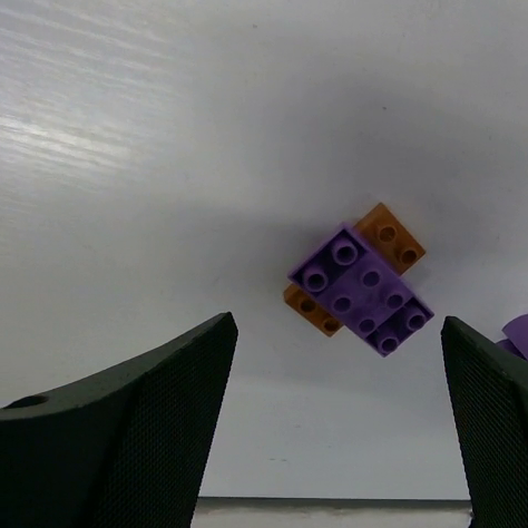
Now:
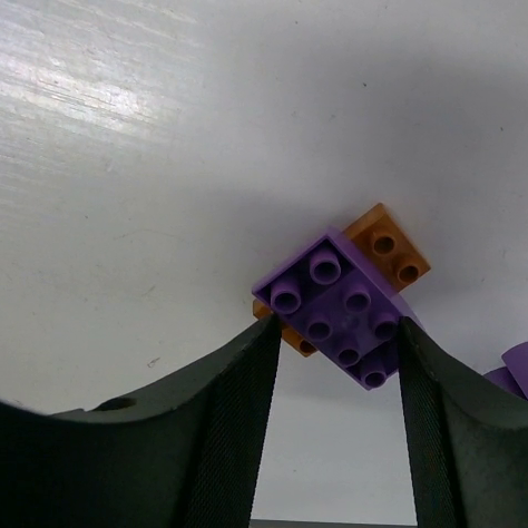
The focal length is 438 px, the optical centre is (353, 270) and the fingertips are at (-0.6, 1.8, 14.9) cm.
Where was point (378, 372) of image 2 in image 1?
[391, 338]
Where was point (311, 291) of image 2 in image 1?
[334, 273]
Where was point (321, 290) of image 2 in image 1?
[342, 271]
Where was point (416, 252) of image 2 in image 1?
[413, 239]
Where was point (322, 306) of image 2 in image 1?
[344, 284]
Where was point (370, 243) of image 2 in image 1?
[376, 233]
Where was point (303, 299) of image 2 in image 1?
[329, 278]
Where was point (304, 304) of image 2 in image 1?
[330, 283]
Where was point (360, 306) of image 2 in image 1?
[373, 282]
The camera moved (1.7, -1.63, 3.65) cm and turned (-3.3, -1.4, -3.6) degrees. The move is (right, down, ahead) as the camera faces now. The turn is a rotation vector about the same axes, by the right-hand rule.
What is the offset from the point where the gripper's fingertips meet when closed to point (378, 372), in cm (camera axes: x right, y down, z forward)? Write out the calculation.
Same point in image 1: (391, 338)
Lens distortion: small
Corrected for the turn = (391, 338) rotated by (3.3, 1.4, 3.6) degrees = (398, 315)
Shift in y = 315 − 372 = -57 px
Pixels from centre = 315 − 270 = 45 px
Depth = (focal length × move down − pixels from centre × move ahead) ÷ shift = (438 × (-1.63) − 45 × 3.65) ÷ (-57) = (-713.94 − 164.25) ÷ (-57) = -878.19 ÷ (-57) = 15.4 cm
Right of the camera = (x − centre x) × depth ÷ focal length = (378 − 353) × 15.4 ÷ 438 = 0.9 cm
Down from the camera = (y − centre y) × depth ÷ focal length = (372 − 270) × 15.4 ÷ 438 = 3.6 cm
Offset = (right, down, depth) − fingertips = (0.9, 3.6, 15.4) − (-0.6, 1.8, 14.9) = (1.5, 1.8, 0.5) cm
If I closed now, would that point be between the fingertips? maybe
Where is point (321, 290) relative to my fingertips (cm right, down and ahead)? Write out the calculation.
Same point in image 1: (342, 271)
Lens distortion: small
Corrected for the turn = (342, 271) rotated by (3.3, 1.4, 3.6) degrees = (353, 245)
Shift in y = 245 − 290 = -45 px
Pixels from centre = 245 − 270 = -25 px
Depth = (focal length × move down − pixels from centre × move ahead) ÷ shift = (438 × (-1.63) − (-25) × 3.65) ÷ (-45) = (-713.94 − (-91.25)) ÷ (-45) = -622.69 ÷ (-45) = 13.8 cm
Right of the camera = (x − centre x) × depth ÷ focal length = (321 − 353) × 13.8 ÷ 438 = -1.0 cm
Down from the camera = (y − centre y) × depth ÷ focal length = (290 − 270) × 13.8 ÷ 438 = 0.6 cm
Offset = (right, down, depth) − fingertips = (-1.0, 0.6, 13.8) − (-0.6, 1.8, 14.9) = (-0.4, -1.2, -1.1) cm
If I closed now, would that point be between the fingertips? maybe
